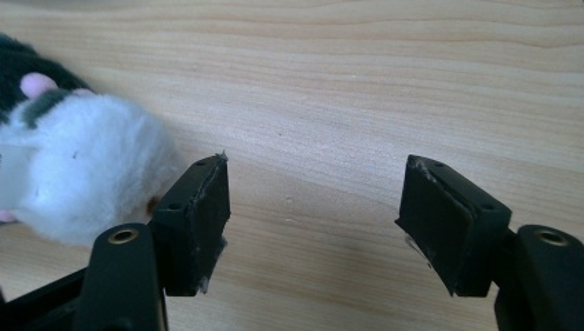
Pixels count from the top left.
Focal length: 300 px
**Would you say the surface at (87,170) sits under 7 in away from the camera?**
Yes

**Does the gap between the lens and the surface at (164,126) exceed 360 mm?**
No

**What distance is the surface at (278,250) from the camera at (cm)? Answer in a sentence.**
The camera is separated from the surface at (278,250) by 13.1 cm.

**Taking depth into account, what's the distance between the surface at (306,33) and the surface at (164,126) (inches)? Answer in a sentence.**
As the crow flies, the surface at (306,33) to the surface at (164,126) is 3.6 in.

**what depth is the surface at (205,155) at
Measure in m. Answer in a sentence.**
From the viewpoint of this photo, the surface at (205,155) is 0.144 m away.

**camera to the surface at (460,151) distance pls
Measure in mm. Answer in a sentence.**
Looking through the camera, the surface at (460,151) is about 145 mm away.

